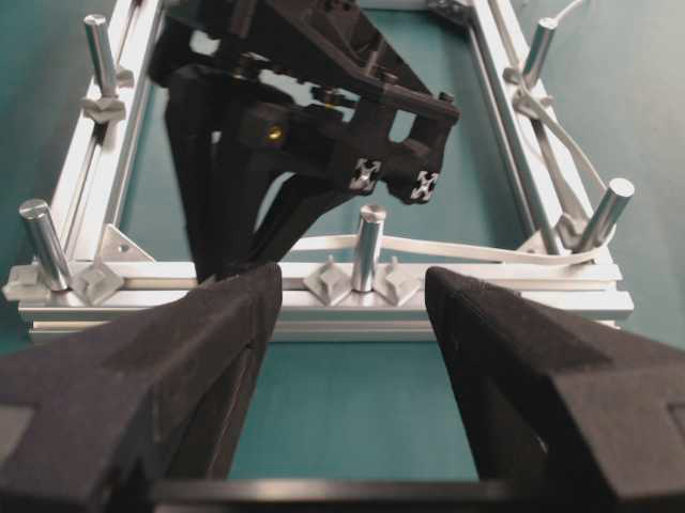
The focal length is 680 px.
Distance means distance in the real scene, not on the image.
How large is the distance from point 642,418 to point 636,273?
0.361 meters

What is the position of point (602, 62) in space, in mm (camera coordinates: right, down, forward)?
(220, -154, 549)

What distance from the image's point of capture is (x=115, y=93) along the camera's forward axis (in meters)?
0.431

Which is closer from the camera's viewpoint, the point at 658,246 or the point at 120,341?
the point at 120,341

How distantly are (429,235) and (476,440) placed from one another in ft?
0.936

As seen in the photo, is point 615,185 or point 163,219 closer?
point 615,185

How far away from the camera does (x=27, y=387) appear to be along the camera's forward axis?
78mm

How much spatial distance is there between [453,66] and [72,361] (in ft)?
1.611

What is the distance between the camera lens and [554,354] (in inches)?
3.45

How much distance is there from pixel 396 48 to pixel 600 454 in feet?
1.662

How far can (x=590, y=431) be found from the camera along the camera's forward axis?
72 millimetres

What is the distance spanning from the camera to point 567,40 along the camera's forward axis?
1.860ft

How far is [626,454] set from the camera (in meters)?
0.069

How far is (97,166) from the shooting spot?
405mm

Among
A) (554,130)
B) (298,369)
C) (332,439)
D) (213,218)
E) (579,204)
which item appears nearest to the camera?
(213,218)

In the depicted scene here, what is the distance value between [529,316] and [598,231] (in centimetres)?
27.0

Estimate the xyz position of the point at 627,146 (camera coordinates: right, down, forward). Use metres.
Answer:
(0.210, -0.075, 0.480)

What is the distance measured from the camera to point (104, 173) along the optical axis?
39.7 cm

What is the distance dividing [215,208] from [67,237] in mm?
160

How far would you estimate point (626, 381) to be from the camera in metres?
0.078

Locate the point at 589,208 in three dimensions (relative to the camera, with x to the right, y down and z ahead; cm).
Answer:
(15.3, -2.6, 40.1)

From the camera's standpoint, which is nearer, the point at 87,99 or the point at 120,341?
the point at 120,341

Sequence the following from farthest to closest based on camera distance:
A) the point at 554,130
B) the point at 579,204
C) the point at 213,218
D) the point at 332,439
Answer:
the point at 554,130
the point at 579,204
the point at 332,439
the point at 213,218
